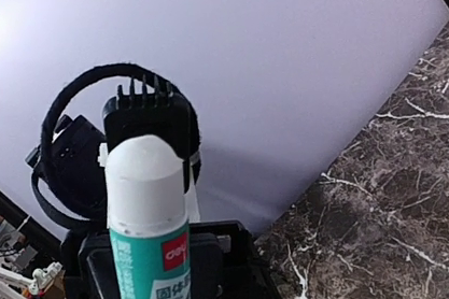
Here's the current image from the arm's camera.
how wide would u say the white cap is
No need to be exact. about 2 cm
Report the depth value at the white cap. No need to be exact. about 9 cm
